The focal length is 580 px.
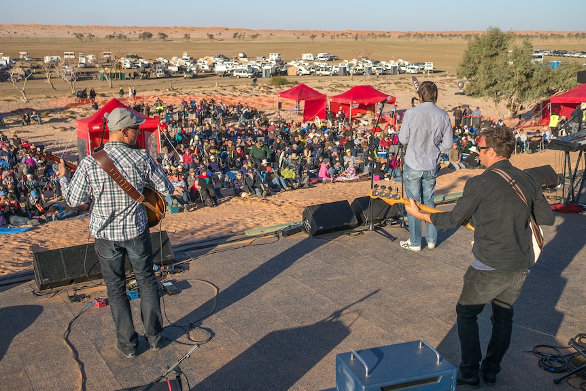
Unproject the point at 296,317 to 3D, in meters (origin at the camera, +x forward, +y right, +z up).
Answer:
(5.02, 0.03, -1.07)

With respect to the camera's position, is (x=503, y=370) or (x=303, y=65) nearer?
(x=503, y=370)

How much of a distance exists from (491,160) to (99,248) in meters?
2.77

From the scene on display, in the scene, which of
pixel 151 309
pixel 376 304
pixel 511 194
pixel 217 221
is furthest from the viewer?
pixel 217 221

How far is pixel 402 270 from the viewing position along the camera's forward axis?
6164mm

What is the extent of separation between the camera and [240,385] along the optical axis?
3979mm

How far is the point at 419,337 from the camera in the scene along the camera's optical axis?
4.66 meters

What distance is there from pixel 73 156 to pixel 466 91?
22.7 m

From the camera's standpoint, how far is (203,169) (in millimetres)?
14312

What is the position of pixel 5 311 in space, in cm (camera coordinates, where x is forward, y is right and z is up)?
(525, -262, -106)

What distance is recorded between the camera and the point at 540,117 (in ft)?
98.4

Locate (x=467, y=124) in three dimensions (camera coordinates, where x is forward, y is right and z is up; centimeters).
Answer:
(2686, 814, 330)

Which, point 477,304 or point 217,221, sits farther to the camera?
point 217,221

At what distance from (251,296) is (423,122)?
8.62 feet

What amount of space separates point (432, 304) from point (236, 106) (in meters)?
26.8

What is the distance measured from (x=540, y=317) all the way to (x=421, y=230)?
71.7 inches

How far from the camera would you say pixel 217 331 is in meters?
4.80

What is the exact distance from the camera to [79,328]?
4875mm

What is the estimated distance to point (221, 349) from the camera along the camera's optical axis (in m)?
4.49

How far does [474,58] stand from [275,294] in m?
31.2

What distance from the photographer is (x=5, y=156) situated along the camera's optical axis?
17.3m

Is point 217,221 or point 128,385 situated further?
point 217,221

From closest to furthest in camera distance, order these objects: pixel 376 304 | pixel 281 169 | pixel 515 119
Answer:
pixel 376 304
pixel 281 169
pixel 515 119
